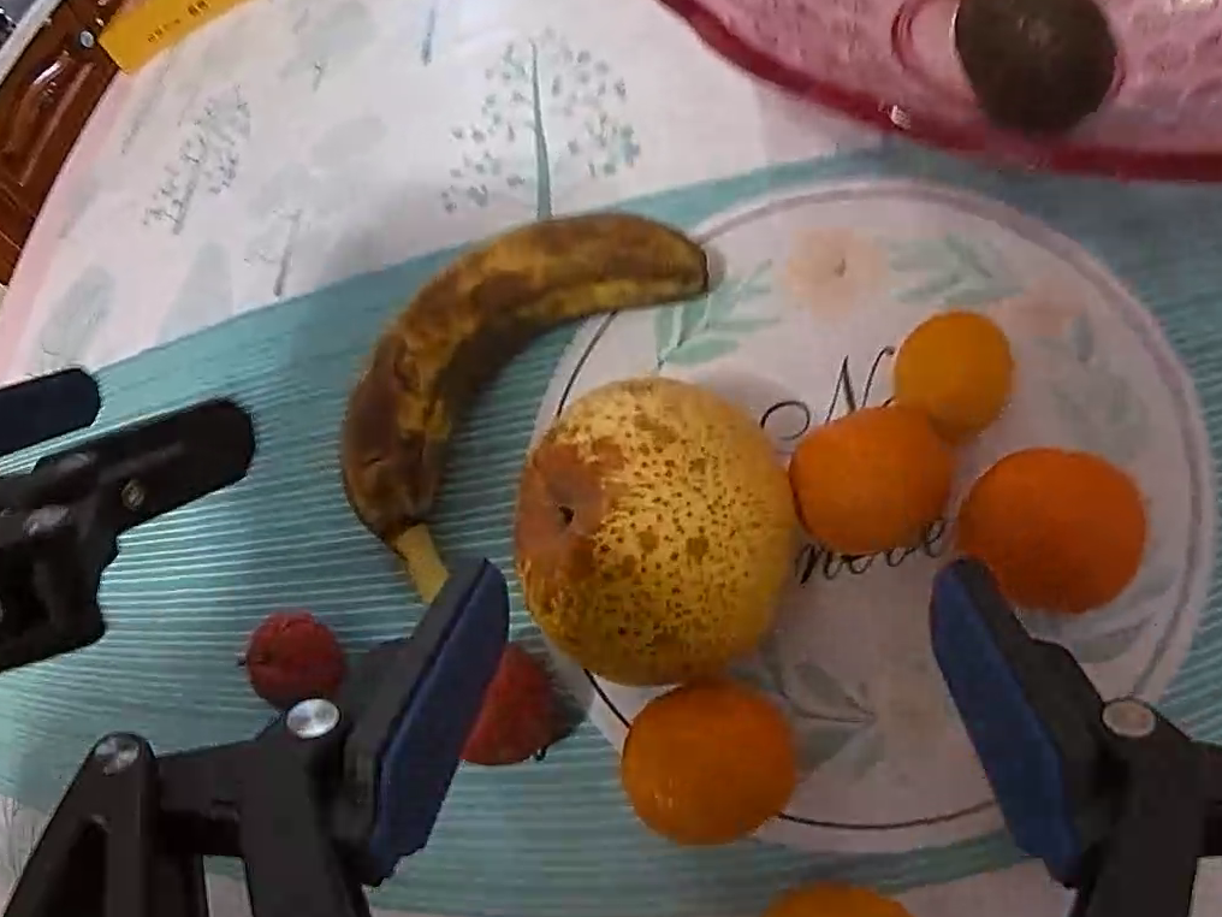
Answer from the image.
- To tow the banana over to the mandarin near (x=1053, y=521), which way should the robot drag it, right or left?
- right
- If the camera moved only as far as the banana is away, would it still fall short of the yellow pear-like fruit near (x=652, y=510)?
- no
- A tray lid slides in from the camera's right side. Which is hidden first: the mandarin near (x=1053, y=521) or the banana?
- the mandarin
